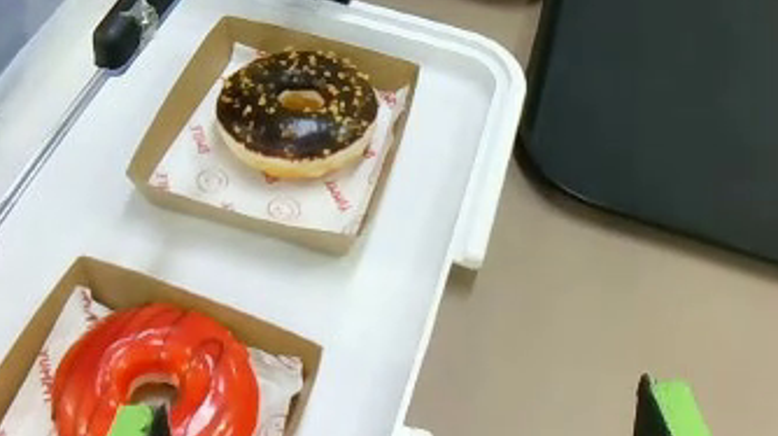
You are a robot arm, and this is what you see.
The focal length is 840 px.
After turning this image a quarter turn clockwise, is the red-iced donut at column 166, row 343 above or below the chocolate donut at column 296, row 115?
above
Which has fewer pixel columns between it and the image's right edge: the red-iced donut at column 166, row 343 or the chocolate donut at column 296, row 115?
the chocolate donut
